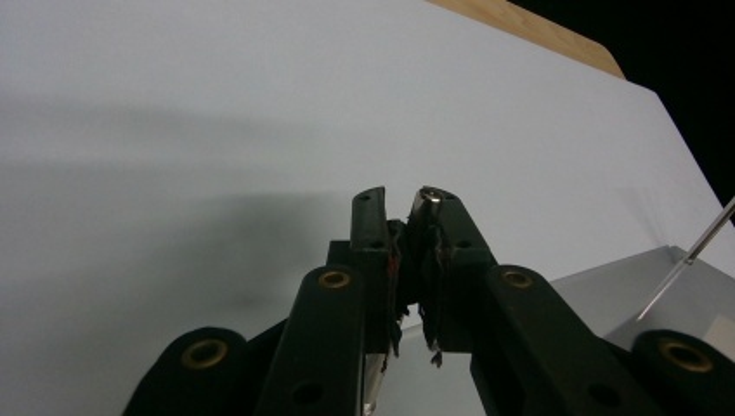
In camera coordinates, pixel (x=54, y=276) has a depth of 8.9 cm.
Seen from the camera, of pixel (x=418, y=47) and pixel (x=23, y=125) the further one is pixel (x=418, y=47).
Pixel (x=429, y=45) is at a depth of 22.6 cm.
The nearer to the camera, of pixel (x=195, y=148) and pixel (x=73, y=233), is pixel (x=73, y=233).
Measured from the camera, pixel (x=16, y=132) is 9.6 cm away.
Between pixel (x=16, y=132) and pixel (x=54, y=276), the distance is 4.0 cm.
